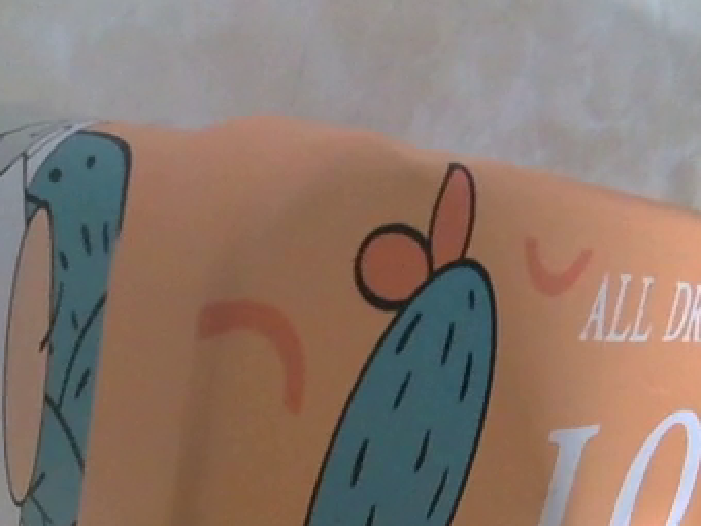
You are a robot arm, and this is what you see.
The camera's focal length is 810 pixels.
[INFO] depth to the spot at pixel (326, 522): 0.067 meters
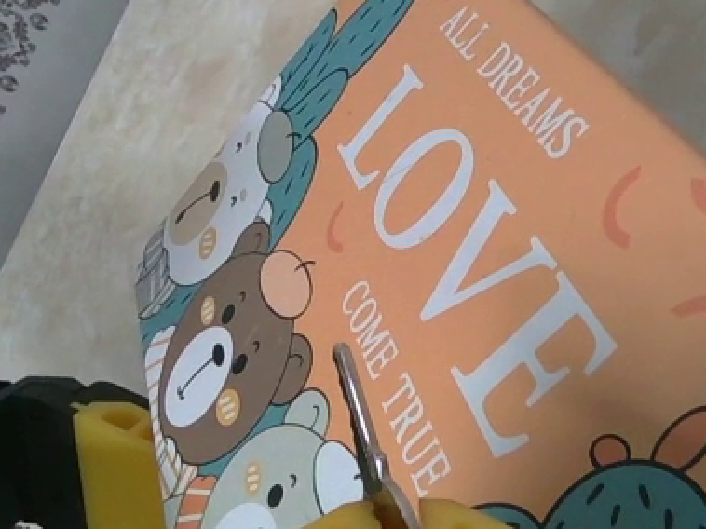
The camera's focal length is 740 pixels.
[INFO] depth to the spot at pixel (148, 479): 0.213 meters
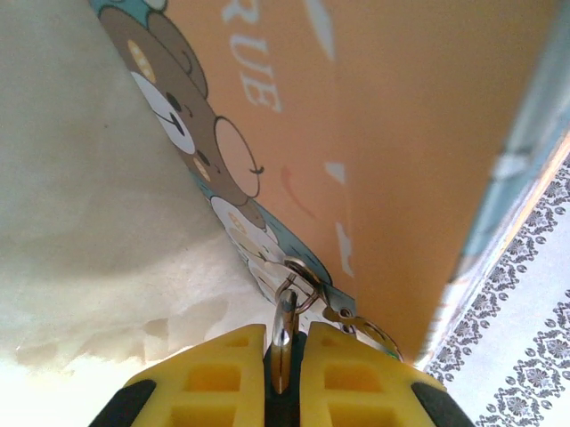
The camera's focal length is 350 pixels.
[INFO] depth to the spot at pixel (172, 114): 0.074 meters
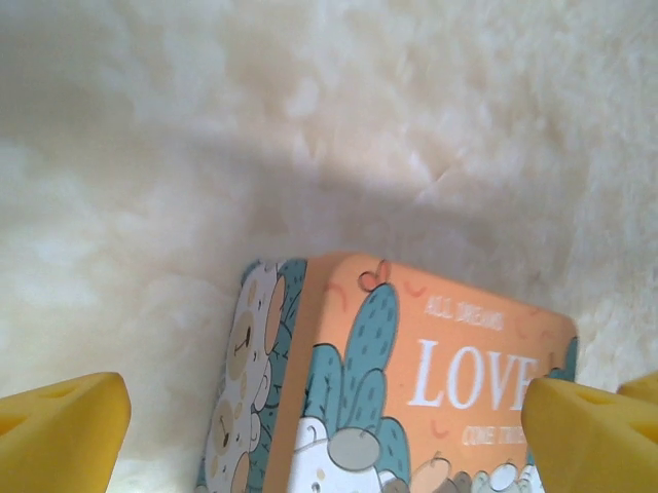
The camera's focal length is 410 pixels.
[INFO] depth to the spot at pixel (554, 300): 0.348 meters
